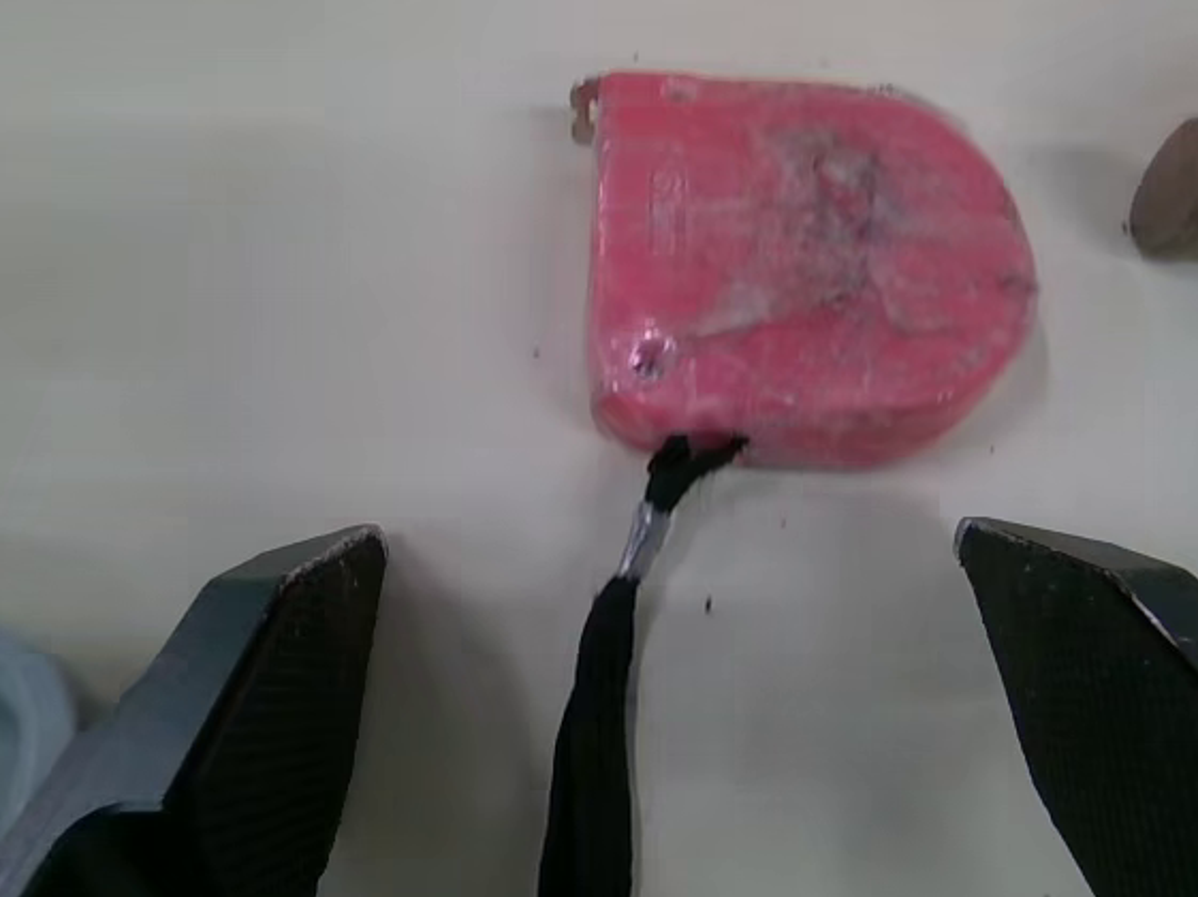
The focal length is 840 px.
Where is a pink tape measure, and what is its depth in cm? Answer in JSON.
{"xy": [804, 268], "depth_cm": 10.4}
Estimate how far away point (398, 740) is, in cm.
9.4
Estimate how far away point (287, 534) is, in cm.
10.2
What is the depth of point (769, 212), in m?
0.11
